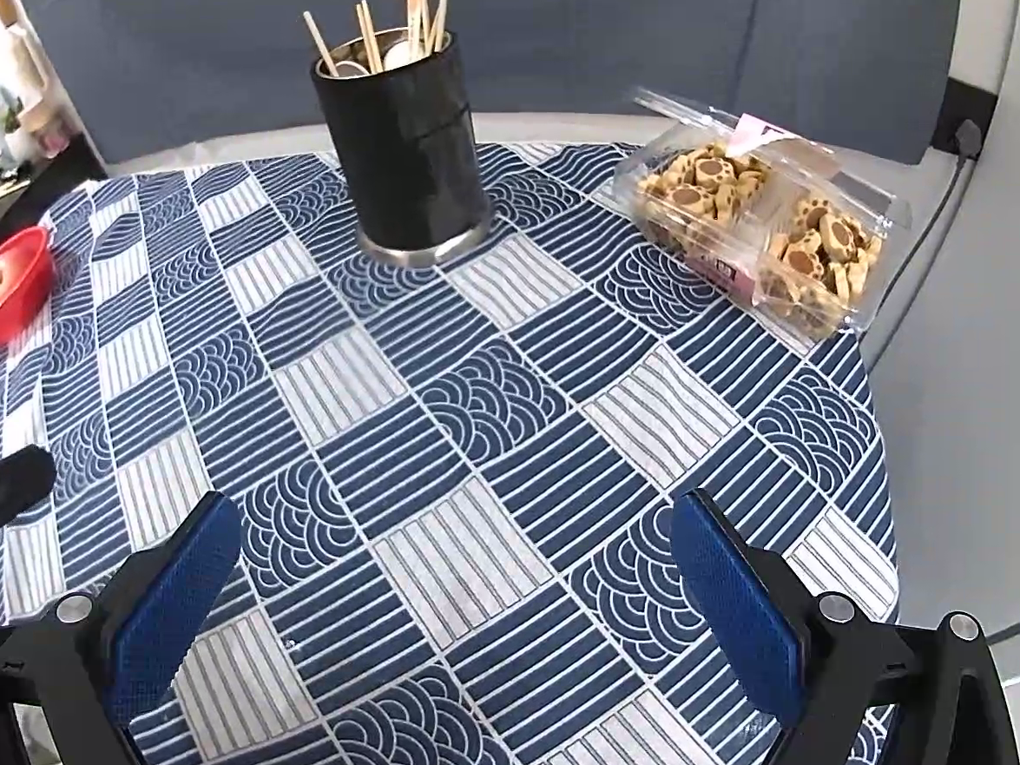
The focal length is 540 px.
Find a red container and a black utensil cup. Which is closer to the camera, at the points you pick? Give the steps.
Red container: at (13, 280), depth ≈ 45.4 cm
Black utensil cup: at (398, 128), depth ≈ 33.1 cm
Comparison: 33.1 < 45.4
Closer: black utensil cup
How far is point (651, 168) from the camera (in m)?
0.45
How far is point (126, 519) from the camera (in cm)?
31.4
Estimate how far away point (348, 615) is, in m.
0.26
